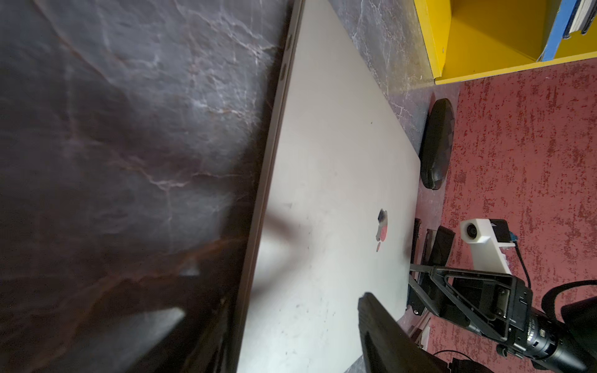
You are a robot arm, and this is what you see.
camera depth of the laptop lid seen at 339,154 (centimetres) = 13.5
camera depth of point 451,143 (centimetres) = 36.7
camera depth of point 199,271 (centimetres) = 9.0
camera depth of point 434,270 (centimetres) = 25.7
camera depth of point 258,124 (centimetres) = 10.5
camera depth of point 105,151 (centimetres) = 6.4
